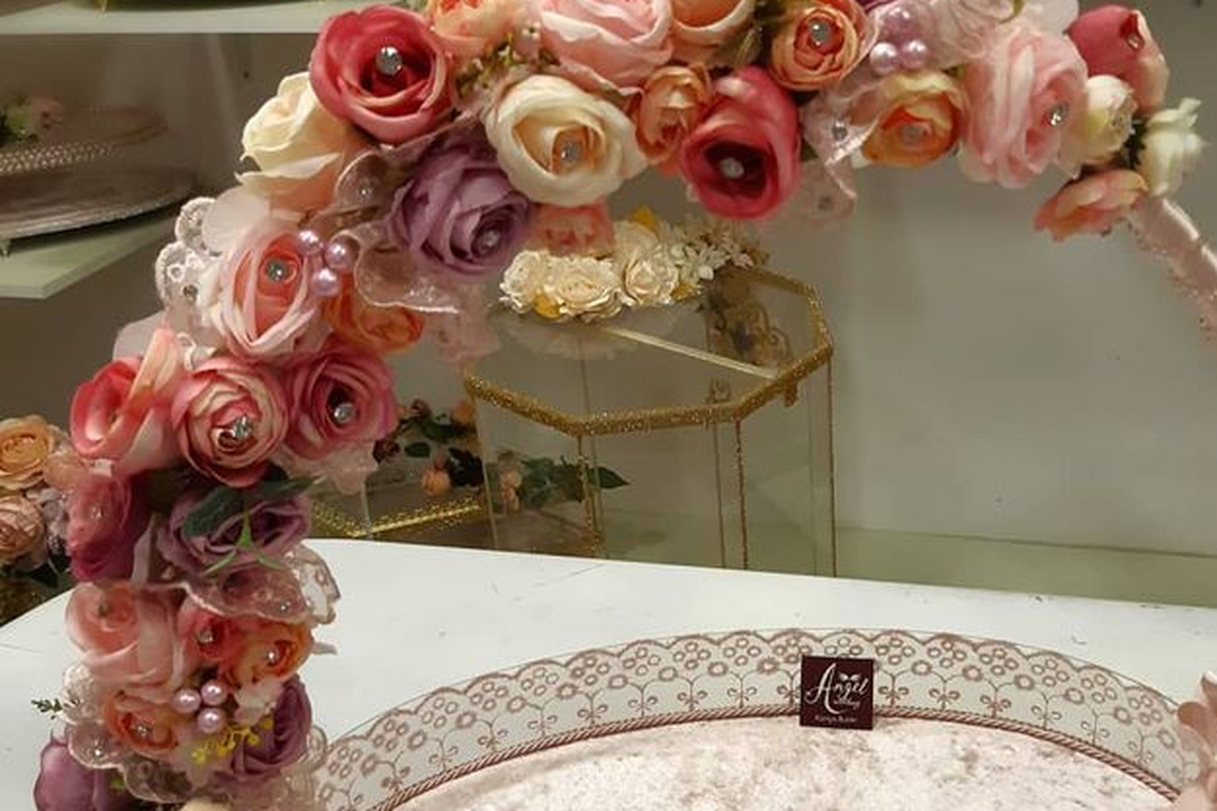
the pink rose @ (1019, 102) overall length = 6 cm.
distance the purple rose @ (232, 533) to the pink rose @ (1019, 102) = 33 cm.
